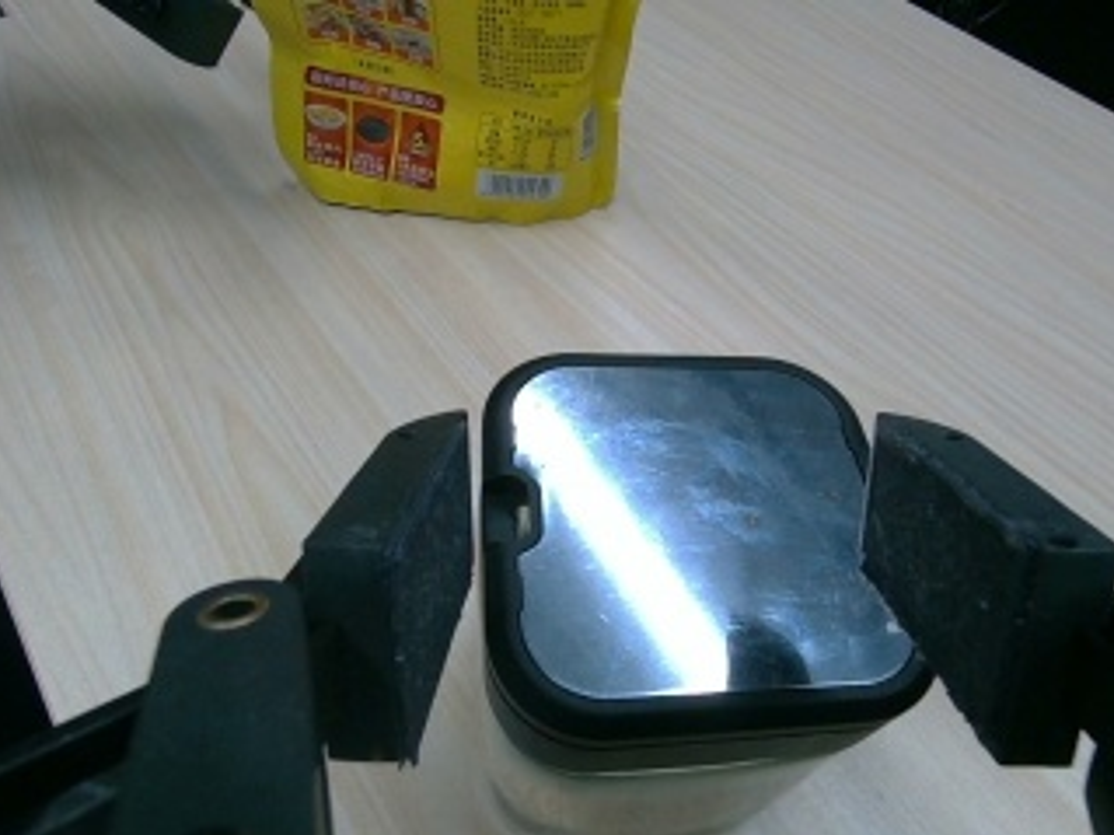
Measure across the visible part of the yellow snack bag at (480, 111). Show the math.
Physical size ≈ 13.0 cm
Edge pixels: (274, 111), (616, 111)
Apparent size = 616 − 274 = 342 px
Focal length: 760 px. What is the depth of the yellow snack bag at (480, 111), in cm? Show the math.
Depth = focal length × physical size / apparent size = 760 × 13.0 / 342 = 28.9 cm
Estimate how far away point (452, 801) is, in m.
0.176
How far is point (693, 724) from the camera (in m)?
0.112
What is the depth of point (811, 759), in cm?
13.2
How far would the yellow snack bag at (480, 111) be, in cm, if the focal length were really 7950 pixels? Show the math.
Depth = focal length × physical size / apparent size = 7950 × 13.0 / 342 = 302.2 cm
